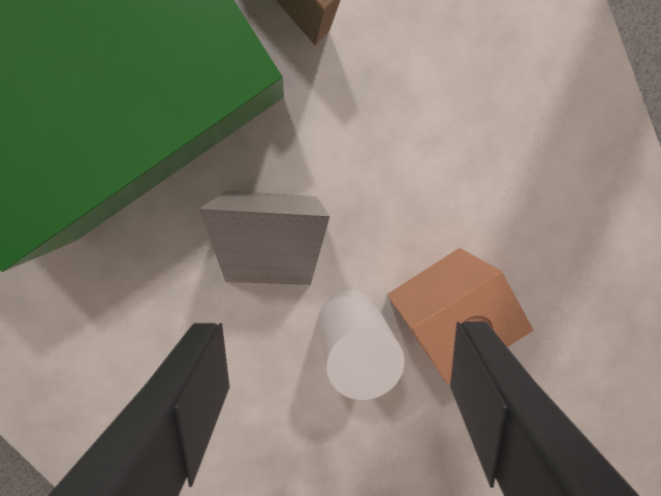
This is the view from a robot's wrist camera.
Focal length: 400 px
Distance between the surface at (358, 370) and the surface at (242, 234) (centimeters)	10
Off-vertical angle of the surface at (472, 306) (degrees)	90
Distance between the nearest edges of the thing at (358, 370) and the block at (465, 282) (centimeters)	1
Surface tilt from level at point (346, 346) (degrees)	0
